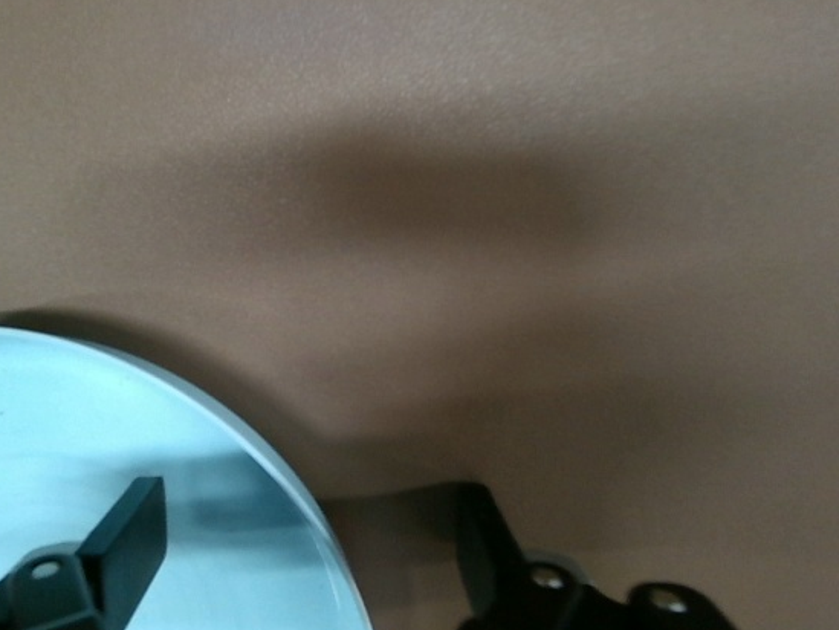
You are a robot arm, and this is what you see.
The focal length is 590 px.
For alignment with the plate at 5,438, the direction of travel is left.
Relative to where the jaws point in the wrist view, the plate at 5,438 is 2.0cm up.
